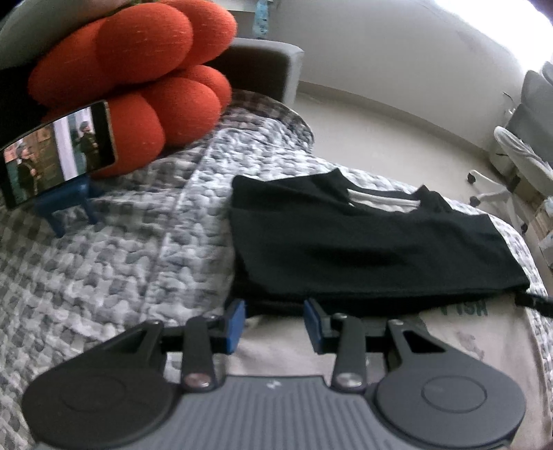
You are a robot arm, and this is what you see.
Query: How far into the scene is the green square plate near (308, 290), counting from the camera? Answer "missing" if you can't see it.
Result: missing
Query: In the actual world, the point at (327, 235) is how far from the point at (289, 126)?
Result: Looks like 36.1 cm.
